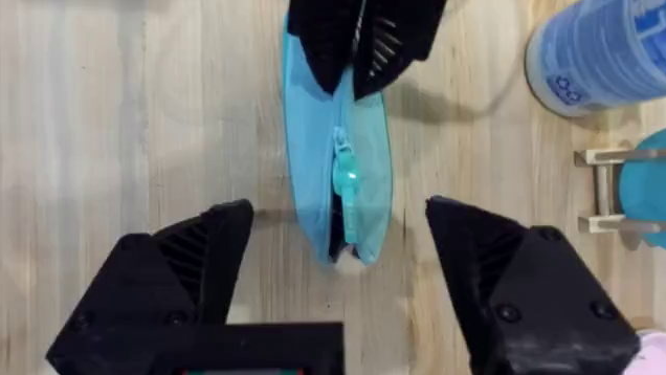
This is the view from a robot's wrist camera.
Input: Estimate, in the real 3D scene, the distance from pixel (217,179) to pixel (380,179). Report lengths in meters. Format: JSON
Output: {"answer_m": 0.145}
Input: Estimate, in the real 3D scene, the distance from pixel (447,80) to pixel (626,161). Report lengths in meters. Format: JSON
Output: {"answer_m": 0.196}
Input: Estimate, in the real 3D scene, the distance from pixel (91,141) to pixel (243,272). Report lengths in meters. Format: JSON
Output: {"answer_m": 0.168}
Input: From where this photo was taken, how far away is pixel (447,80)? Report lengths in meters. Format: JSON
Output: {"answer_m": 0.371}
